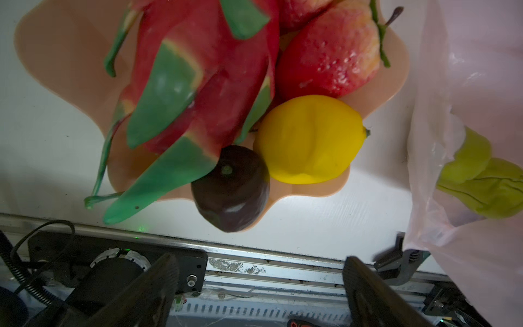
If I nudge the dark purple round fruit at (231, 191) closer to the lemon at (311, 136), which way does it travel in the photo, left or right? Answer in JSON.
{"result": "right"}
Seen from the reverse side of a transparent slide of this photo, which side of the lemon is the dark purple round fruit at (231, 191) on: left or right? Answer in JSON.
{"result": "right"}
